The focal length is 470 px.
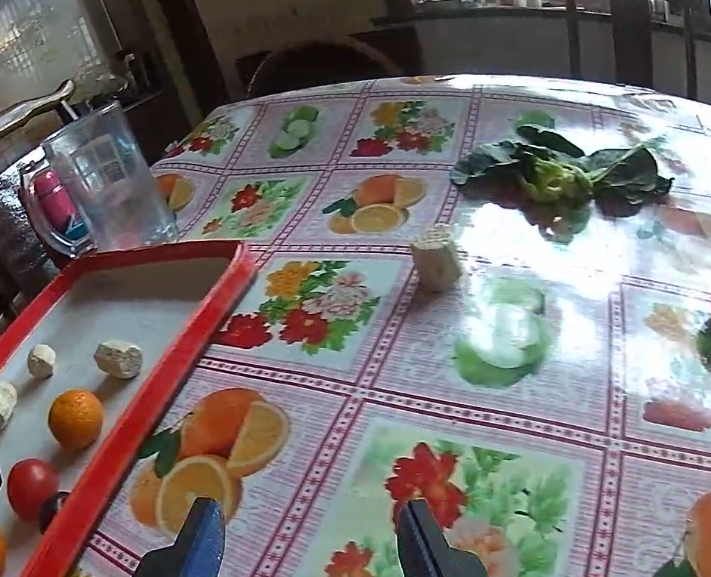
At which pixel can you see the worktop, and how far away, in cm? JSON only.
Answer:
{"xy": [523, 475], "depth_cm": 17.0}

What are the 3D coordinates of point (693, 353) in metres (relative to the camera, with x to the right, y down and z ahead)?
(0.183, 0.022, 0.201)

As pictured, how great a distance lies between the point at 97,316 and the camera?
0.34 m

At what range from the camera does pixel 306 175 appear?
441 mm

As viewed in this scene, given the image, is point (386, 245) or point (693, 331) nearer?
point (693, 331)

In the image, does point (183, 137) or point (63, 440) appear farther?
point (183, 137)

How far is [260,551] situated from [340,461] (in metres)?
0.05

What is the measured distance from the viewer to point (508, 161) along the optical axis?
1.221 ft

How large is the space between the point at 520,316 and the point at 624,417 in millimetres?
83

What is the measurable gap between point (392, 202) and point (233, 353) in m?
0.18

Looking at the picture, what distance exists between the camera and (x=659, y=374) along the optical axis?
0.20 meters

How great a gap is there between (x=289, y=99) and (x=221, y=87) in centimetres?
144.5

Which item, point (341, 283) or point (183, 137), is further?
point (183, 137)

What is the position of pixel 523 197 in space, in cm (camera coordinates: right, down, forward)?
(13.0, -7.5, 34.2)

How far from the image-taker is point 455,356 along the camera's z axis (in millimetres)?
232

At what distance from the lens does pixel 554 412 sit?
19.2 cm

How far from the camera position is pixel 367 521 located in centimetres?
16.7

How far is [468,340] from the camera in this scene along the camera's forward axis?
23.9cm
